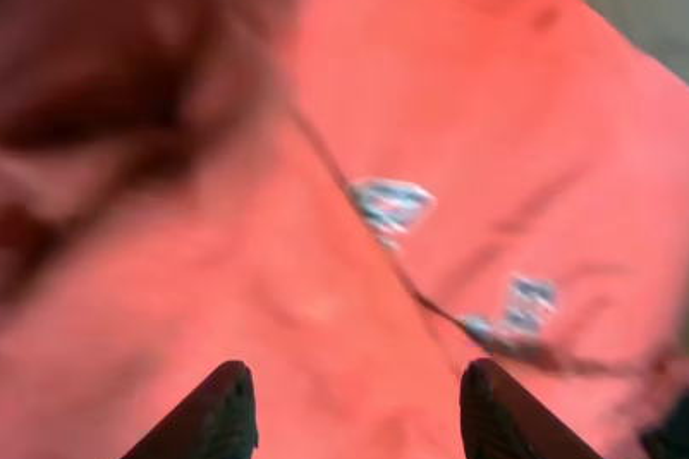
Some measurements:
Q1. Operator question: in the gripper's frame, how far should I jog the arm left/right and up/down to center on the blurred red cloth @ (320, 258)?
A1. 0.6 inches to the left, 1.9 inches down.

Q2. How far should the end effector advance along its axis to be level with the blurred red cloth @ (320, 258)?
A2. 4.6 inches.

